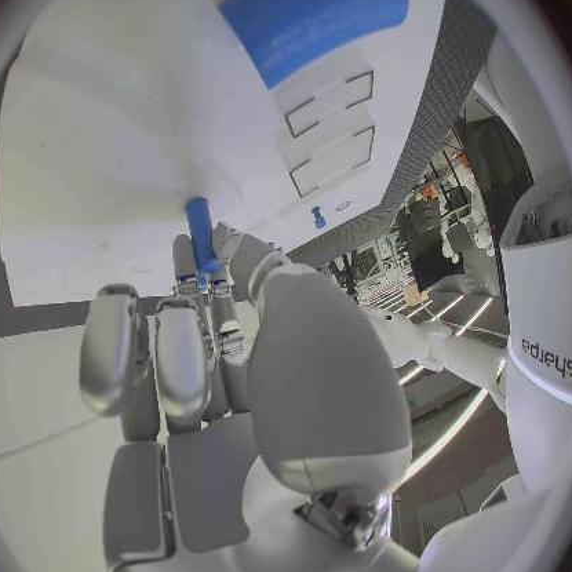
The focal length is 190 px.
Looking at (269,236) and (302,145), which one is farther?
(269,236)

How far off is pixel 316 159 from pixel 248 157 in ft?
0.162

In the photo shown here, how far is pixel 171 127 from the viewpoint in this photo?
0.229ft

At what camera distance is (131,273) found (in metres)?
0.153

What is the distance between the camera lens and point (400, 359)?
39.3 cm

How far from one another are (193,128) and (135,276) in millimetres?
157

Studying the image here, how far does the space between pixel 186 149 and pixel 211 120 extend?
2.0 cm

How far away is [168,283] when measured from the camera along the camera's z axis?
22.0cm

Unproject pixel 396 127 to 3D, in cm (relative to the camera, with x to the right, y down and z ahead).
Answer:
(10.8, -12.0, 13.7)

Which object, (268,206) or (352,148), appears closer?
(352,148)

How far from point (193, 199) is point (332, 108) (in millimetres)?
106

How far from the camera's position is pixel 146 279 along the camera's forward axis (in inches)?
7.13

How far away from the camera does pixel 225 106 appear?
0.251 ft

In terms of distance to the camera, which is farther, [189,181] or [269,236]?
[269,236]

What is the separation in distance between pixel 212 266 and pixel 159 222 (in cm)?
5.8

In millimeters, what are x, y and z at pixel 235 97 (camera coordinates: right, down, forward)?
(-23, -78, 74)

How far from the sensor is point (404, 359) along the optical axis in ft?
1.303

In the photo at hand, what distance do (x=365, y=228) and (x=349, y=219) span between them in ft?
0.437

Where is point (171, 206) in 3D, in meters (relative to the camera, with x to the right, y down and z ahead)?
(-0.083, -0.049, 0.115)

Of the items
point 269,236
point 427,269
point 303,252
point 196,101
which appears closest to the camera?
point 196,101

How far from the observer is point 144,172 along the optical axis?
0.080m

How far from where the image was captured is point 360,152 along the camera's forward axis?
13.4cm

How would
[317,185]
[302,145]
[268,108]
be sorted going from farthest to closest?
1. [317,185]
2. [302,145]
3. [268,108]
